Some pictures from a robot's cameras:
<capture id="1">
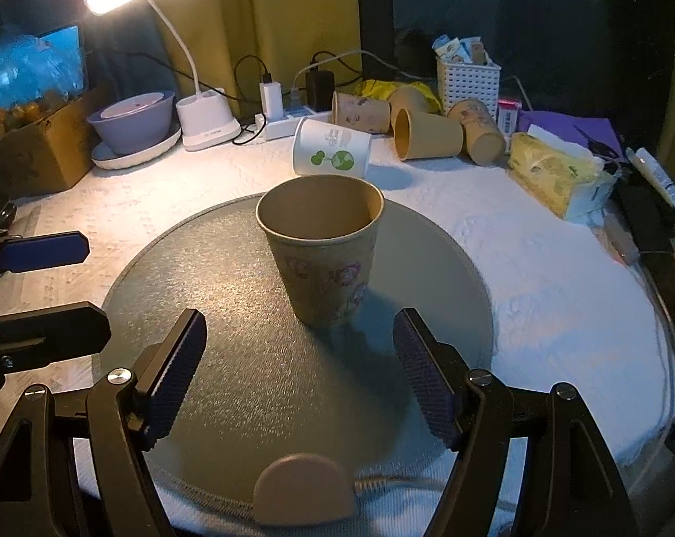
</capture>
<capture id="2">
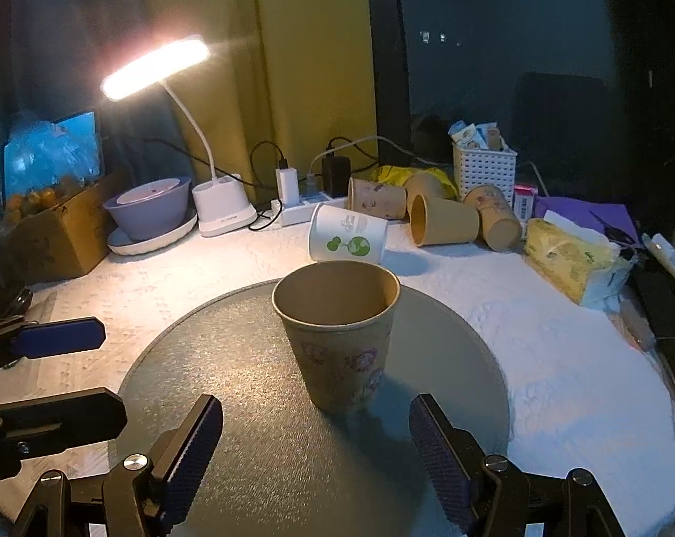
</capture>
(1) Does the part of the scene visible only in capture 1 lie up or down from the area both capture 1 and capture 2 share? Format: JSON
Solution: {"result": "down"}
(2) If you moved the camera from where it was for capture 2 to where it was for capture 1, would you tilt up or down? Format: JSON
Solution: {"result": "down"}
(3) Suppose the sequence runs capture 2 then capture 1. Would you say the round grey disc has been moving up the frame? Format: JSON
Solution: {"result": "yes"}
